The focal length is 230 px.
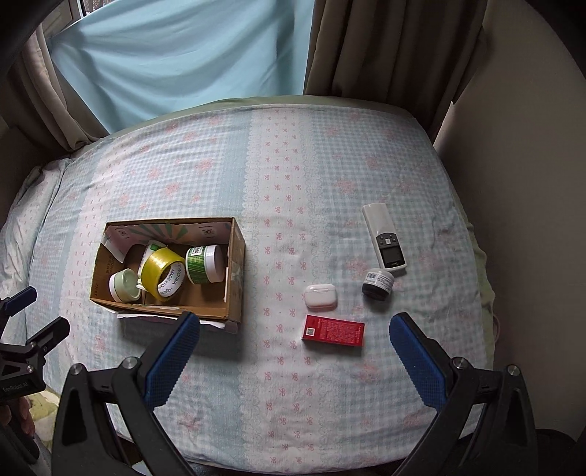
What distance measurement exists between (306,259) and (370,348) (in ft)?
0.698

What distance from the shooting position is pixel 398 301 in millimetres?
408

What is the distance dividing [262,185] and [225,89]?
26.46 inches

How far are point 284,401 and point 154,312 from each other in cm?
27.2

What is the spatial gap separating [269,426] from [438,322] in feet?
1.286

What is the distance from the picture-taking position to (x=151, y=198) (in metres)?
0.501

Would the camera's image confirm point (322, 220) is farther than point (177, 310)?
Yes

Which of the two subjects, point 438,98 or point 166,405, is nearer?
point 166,405

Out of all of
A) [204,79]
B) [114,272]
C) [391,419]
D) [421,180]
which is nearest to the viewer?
[391,419]

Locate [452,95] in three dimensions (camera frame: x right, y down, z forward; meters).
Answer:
(0.580, -0.569, 0.513)

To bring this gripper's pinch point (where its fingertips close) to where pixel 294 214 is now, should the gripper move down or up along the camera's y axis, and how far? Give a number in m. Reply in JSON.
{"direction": "up", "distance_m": 0.115}

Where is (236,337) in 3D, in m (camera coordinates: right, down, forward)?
(-0.106, 0.160, 0.386)

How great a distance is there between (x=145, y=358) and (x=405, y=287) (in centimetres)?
45.4

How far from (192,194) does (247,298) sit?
29.0 cm

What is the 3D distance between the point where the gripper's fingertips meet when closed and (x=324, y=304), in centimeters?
28.4

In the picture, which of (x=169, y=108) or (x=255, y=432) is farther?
(x=169, y=108)

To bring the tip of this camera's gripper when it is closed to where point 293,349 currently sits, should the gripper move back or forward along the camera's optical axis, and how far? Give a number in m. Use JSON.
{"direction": "forward", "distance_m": 0.250}

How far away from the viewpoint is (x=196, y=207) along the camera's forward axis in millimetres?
486

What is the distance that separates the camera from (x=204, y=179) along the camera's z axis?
51.6cm

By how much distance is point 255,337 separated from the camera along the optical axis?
0.388 meters

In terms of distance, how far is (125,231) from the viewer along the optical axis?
39.7 cm

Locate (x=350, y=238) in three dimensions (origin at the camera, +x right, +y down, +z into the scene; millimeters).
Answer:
(118, -25, 458)

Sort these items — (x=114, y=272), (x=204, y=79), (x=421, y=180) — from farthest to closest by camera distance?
(x=204, y=79) > (x=421, y=180) > (x=114, y=272)

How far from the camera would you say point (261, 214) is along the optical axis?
1.567 ft

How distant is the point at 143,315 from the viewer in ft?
1.003

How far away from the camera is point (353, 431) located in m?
0.307

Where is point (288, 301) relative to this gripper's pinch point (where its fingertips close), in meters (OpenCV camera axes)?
(-0.011, 0.058, 0.288)
